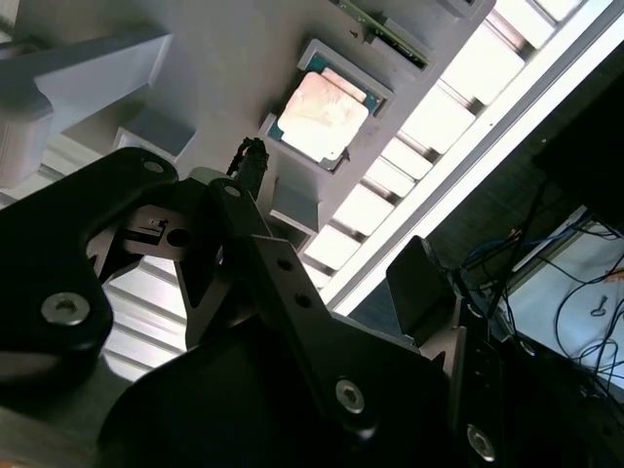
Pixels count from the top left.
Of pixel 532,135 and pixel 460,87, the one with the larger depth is pixel 532,135.
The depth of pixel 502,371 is 10.2 cm.
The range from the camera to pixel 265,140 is 24.7 cm.
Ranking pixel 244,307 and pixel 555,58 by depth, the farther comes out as pixel 555,58.
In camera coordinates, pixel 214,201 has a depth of 10.5 cm.
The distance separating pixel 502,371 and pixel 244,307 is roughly 7.0 cm.
